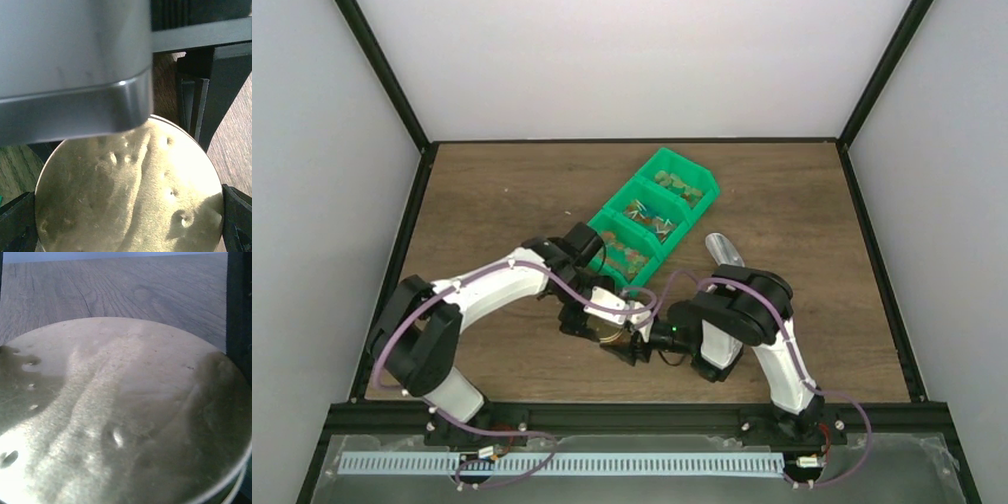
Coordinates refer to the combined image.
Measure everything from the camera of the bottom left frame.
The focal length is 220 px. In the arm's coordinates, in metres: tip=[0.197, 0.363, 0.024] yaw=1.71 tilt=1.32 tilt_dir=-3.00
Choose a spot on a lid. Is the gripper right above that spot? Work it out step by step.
Lid: at (101, 418)
Where the gripper would land: (104, 463)
Error right in the image ≈ -0.002 m
Error up in the image ≈ -0.016 m (measured parallel to the ground, though from here the point appears above the landing spot)
Image right, in the arm's axes = (cos(yaw), sin(yaw)) = (cos(1.71), sin(1.71)) = (-0.139, 0.990)
Image up, in the arm's axes = (-sin(yaw), cos(yaw)) = (-0.990, -0.139)
Move = error right · image right + error up · image up = -0.002 · (-0.139, 0.990) + (-0.016) · (-0.990, -0.139) = (0.016, 0.000) m
Goal = tip + move = (0.197, 0.363) + (0.016, 0.000) = (0.213, 0.363) m
Distance to move = √(0.016² + 0.000²) = 0.016 m
Lined up (within 0.02 m)? 0.016 < 0.02, so yes
